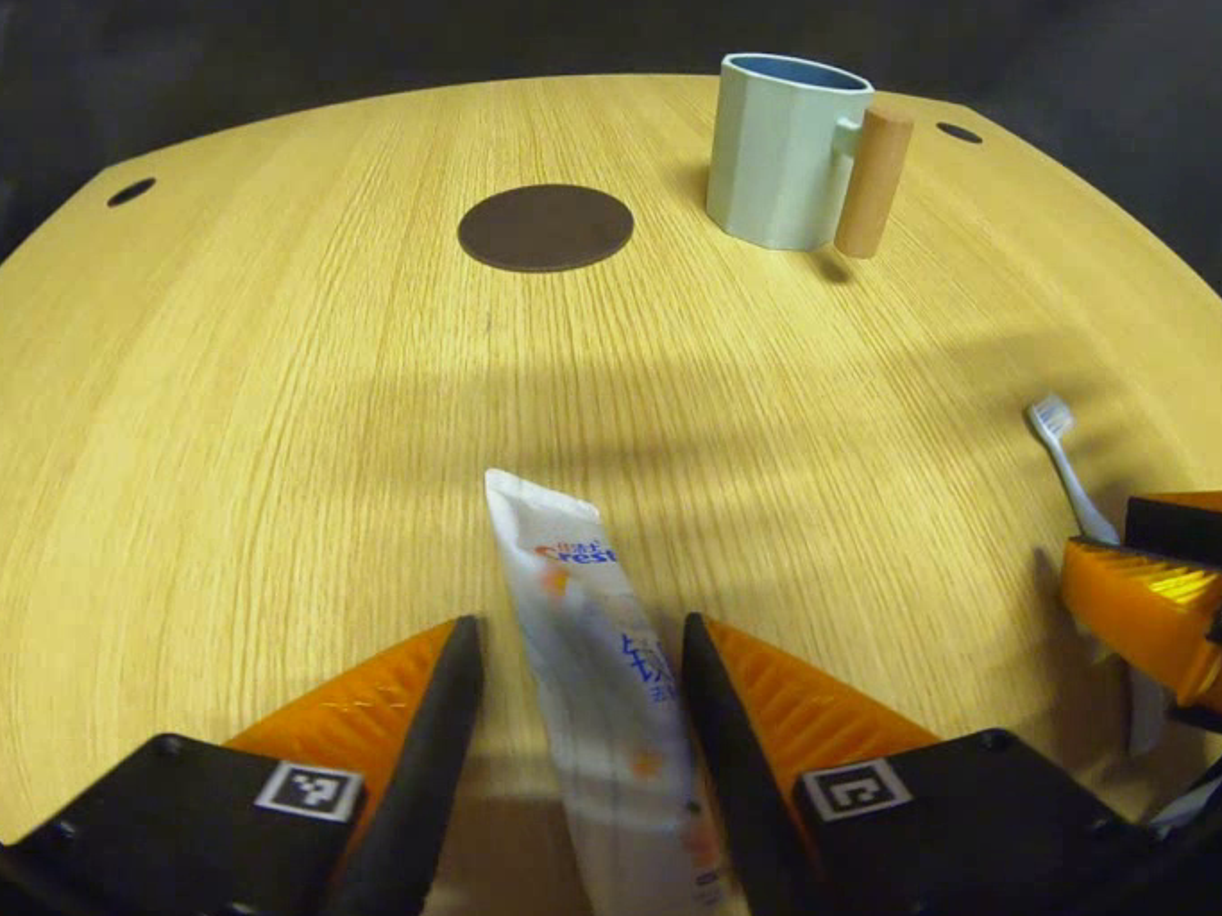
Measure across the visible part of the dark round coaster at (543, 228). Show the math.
Actual size ≈ 9.5 cm
Edges: (458, 229), (634, 229)
Size in pixels = 634 - 458 = 176 px
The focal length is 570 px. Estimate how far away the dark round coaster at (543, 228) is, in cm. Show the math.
Distance = focal length × actual size / size in pixels = 570 × 9.5 / 176 = 30.8 cm
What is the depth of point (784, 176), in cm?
25.0
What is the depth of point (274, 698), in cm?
13.4
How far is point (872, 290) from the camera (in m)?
0.261
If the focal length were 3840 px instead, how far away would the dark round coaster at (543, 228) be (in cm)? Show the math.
Distance = focal length × actual size / size in pixels = 3840 × 9.5 / 176 = 207.3 cm
